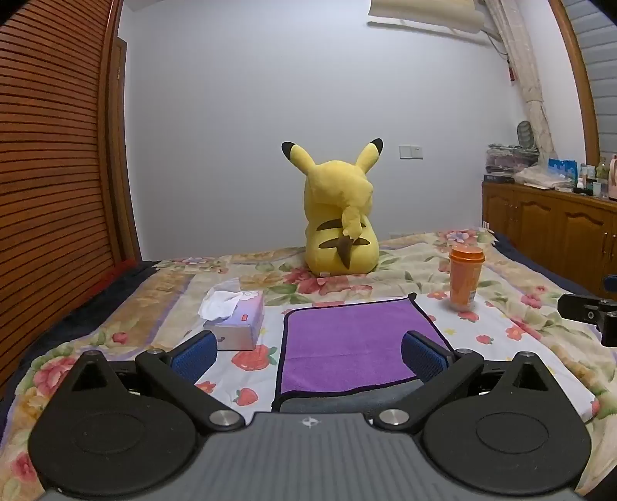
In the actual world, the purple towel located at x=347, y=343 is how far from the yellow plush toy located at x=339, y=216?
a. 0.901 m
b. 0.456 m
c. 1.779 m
b. 0.456 m

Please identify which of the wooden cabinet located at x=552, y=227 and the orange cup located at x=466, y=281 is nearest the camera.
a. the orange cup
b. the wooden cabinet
a. the orange cup

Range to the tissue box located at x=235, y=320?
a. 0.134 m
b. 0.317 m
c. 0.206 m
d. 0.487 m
d. 0.487 m

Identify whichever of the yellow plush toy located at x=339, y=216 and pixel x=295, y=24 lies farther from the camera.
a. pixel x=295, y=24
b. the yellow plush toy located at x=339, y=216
a. pixel x=295, y=24

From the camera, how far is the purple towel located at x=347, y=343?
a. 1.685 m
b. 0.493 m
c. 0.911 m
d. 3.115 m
b. 0.493 m

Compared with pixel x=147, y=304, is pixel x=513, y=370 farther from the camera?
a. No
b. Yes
a. No

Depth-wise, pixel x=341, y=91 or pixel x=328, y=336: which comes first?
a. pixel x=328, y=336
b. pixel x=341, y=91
a. pixel x=328, y=336

